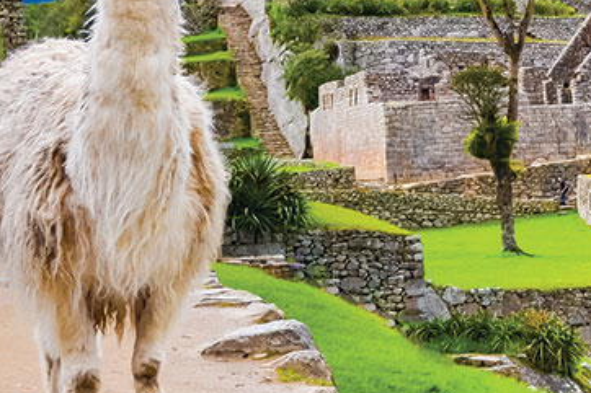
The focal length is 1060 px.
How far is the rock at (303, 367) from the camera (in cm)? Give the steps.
Opposite edges: (274, 368), (331, 373)
True span ~ 29.7 cm
Span in pixels = sqrt((331 - 274)**2 + (373 - 368)**2) = 57 px
Depth = focal length * true span / span in pixels = 1060 * 29.7 / 57 = 552.3 cm
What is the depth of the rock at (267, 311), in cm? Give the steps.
Opposite edges: (253, 318), (283, 311)
True span ~ 20.4 cm
Span in pixels = sqrt((283 - 253)**2 + (318 - 311)**2) = 31 px
Depth = focal length * true span / span in pixels = 1060 * 20.4 / 31 = 697.5 cm
